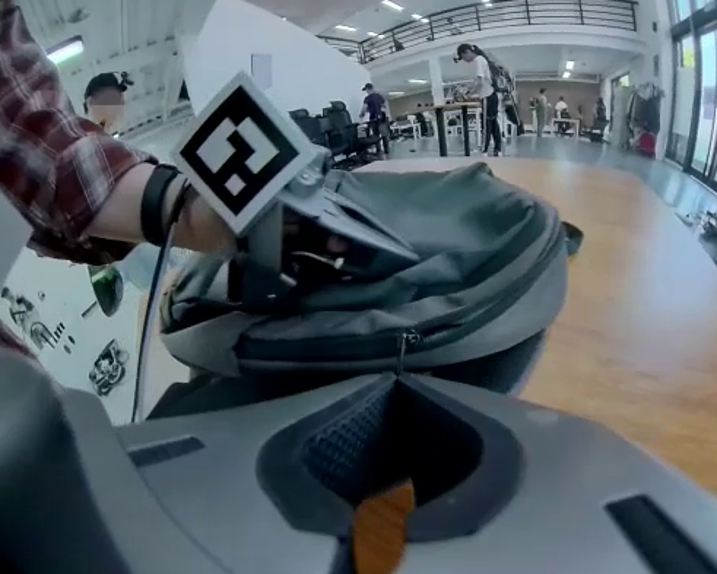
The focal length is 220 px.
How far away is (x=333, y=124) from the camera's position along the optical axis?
3025 millimetres

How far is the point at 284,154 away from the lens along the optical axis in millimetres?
106

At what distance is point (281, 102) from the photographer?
279.0 cm

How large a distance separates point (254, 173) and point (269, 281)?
73 mm

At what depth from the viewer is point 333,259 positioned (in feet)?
0.537

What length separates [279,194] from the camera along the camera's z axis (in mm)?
118

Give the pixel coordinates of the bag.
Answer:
(468, 240)

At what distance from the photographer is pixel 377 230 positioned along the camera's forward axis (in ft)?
0.570

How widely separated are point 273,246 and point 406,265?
9.9 cm

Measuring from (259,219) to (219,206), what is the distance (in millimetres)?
25

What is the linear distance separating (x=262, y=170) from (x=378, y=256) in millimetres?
97

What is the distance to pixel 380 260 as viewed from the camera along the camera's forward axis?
16.7 cm

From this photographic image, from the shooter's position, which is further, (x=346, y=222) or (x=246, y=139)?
(x=346, y=222)

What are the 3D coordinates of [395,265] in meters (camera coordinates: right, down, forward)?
(0.029, -0.017, 0.171)

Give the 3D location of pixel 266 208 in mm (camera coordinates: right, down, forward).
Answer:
(-54, -44, 119)

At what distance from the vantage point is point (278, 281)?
0.155 metres
